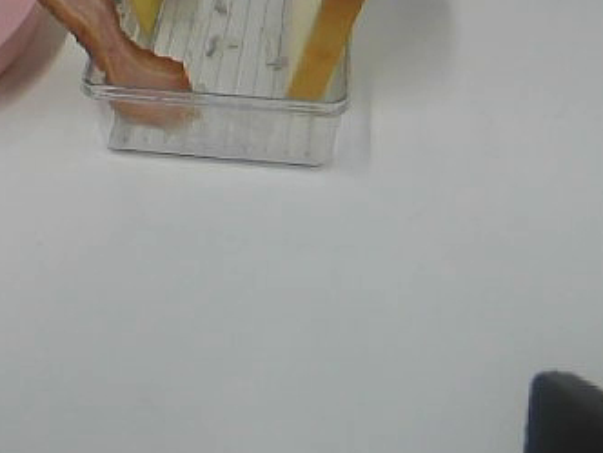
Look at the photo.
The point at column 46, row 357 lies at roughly 39.3 centimeters from the camera.
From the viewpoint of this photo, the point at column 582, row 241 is 45.5 centimeters away.
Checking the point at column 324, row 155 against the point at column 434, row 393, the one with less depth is the point at column 434, row 393.
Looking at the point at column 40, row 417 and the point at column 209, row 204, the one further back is the point at column 209, row 204.
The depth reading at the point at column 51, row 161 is 46.7 centimeters.
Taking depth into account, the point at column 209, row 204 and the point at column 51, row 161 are 8.9 centimeters apart.
